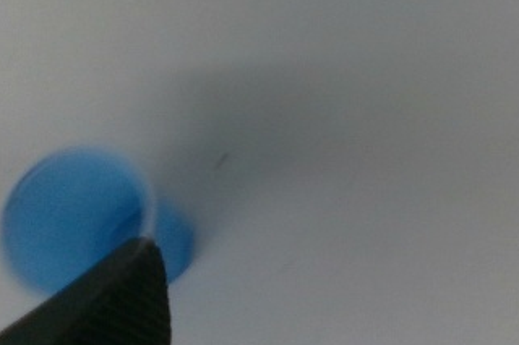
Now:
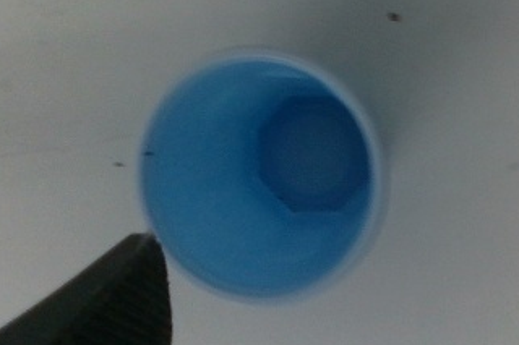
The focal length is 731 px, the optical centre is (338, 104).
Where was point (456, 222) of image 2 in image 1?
[245, 306]
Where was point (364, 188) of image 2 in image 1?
[186, 275]
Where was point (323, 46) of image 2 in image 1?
[180, 173]
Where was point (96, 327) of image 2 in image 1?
on the gripper
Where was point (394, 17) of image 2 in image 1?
[230, 158]
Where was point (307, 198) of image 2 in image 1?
hidden
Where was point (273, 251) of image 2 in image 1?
hidden
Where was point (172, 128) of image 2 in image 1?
[45, 192]
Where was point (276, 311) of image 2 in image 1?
out of view
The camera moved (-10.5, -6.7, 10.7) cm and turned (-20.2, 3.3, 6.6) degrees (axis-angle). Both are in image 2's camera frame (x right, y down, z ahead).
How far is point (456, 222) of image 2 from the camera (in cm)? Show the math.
Same point in image 1: (245, 306)
Lens distortion: small
With the camera's turn undone = (245, 306) rotated by (20.2, -3.3, -6.6) degrees = (214, 56)
Parallax in x = 214 - 456 = -242 px
Pixels from centre = 214 - 338 = -124 px
Depth = (focal length · move right - pixels from centre · move ahead) / parallax = (731 · (-10.5) - (-124) · 10.7) / (-242) = (-7675.5 - (-1326.8)) / (-242) = -6348.7 / (-242) = 26.2 cm
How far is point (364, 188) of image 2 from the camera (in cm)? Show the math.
Same point in image 1: (186, 275)
Lens distortion: small
With the camera's turn undone = (186, 275) rotated by (20.2, -3.3, -6.6) degrees = (151, 33)
Parallax in x = 151 - 364 = -213 px
Pixels from centre = 151 - 338 = -187 px
Depth = (focal length · move right - pixels from centre · move ahead) / parallax = (731 · (-10.5) - (-187) · 10.7) / (-213) = (-7675.5 - (-2000.9)) / (-213) = -5674.6 / (-213) = 26.6 cm
